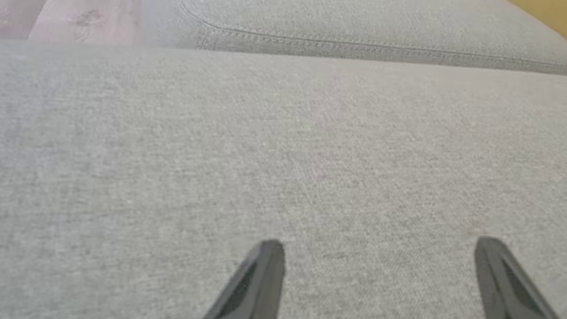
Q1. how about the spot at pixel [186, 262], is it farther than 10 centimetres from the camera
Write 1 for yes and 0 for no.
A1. 1

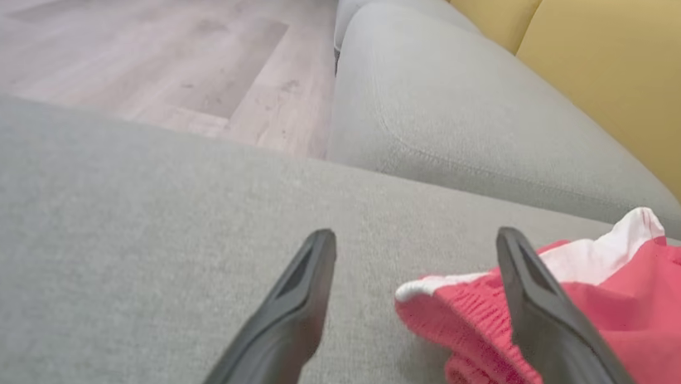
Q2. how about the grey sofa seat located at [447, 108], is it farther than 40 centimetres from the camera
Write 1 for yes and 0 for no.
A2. 1

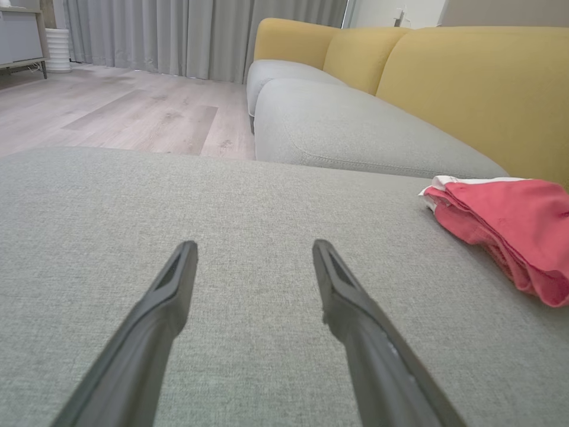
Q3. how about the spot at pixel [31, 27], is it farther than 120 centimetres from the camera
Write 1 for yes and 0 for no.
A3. 1

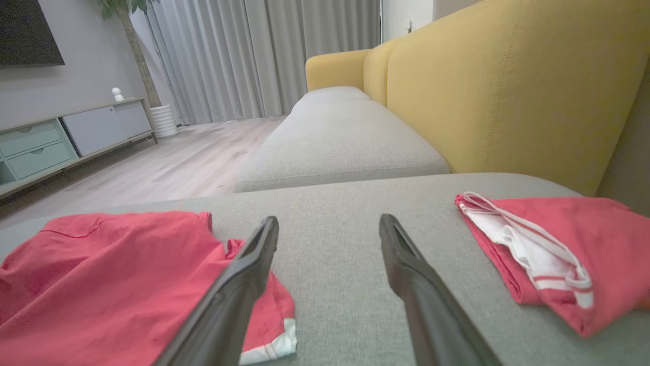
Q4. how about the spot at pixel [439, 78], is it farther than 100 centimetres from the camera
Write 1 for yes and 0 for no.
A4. 0

